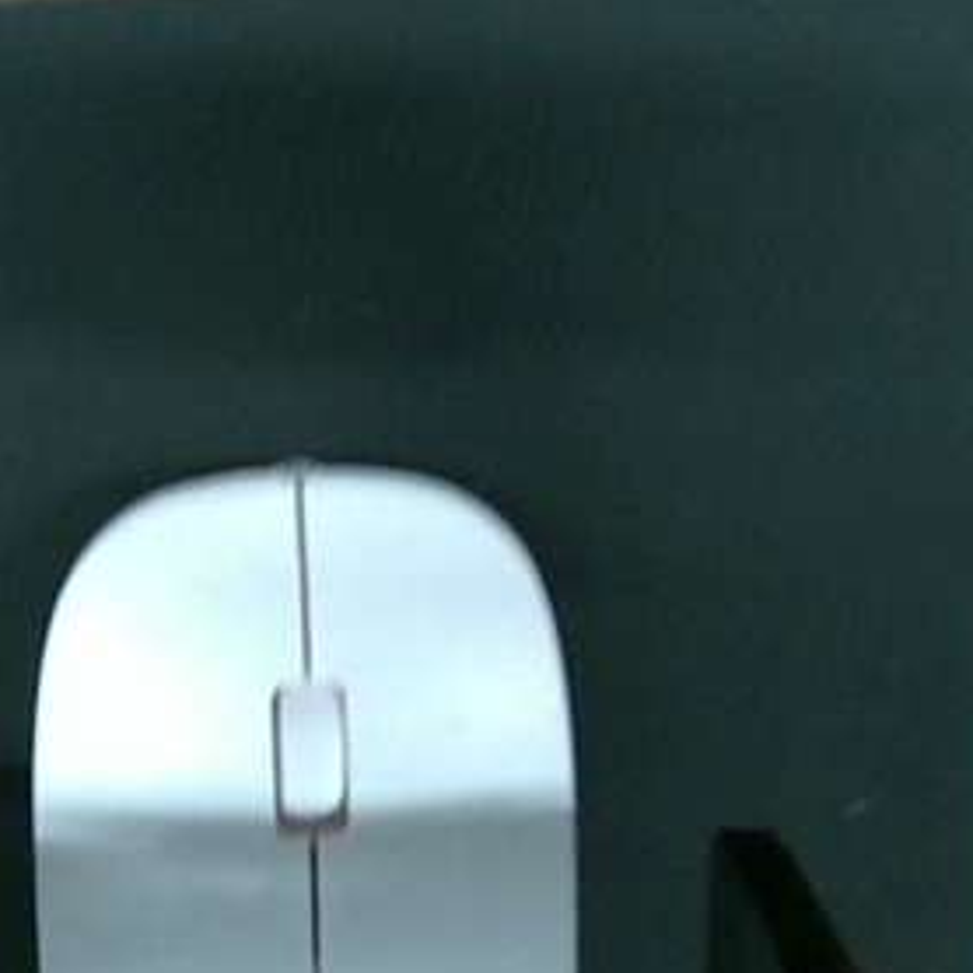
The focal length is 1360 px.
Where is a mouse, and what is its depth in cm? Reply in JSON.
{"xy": [306, 729], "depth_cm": 14.4}
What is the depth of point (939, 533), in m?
0.168
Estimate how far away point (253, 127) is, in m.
0.147
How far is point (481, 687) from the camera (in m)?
0.148
